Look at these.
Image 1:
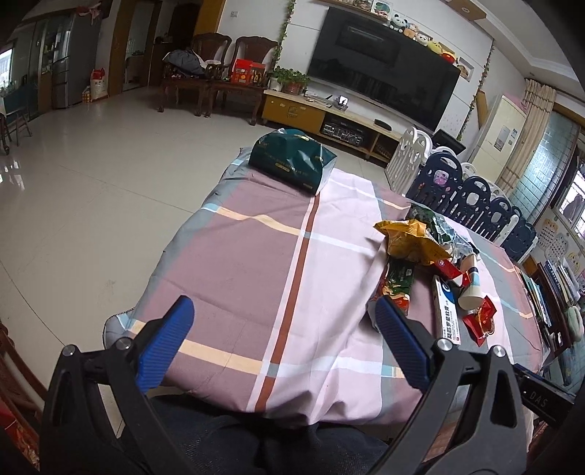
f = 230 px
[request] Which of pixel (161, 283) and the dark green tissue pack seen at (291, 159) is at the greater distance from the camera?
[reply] the dark green tissue pack seen at (291, 159)
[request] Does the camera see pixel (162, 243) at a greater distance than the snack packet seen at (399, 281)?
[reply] yes
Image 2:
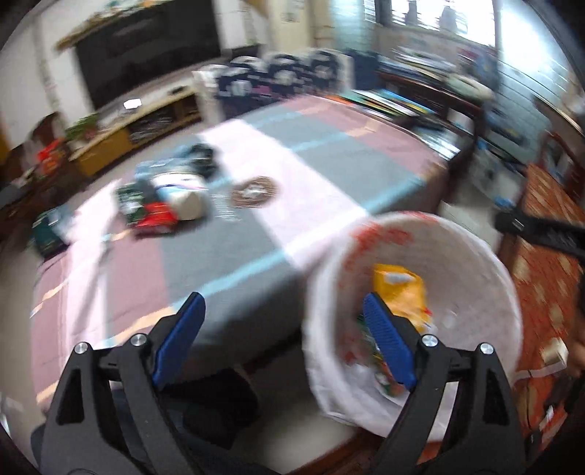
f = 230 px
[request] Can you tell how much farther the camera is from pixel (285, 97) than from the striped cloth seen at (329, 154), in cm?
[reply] 111.8 cm
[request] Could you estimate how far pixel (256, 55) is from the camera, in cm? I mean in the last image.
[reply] 205.0 cm
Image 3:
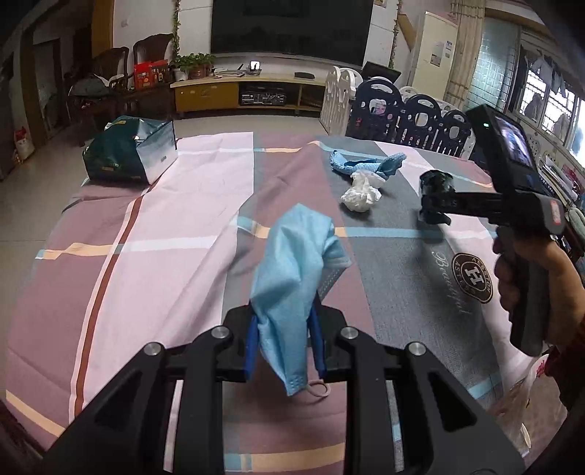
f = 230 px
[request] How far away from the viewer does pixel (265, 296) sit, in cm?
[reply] 9.4 cm
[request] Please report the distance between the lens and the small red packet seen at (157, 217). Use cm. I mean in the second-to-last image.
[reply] 31.3 cm
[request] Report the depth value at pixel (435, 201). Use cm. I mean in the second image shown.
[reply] 40.5 cm
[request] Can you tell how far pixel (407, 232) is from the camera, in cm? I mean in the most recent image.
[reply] 25.1 cm
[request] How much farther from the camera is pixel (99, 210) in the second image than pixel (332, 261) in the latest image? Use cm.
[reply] 28.5 cm
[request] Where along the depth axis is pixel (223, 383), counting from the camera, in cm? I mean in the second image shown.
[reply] 36.7 cm
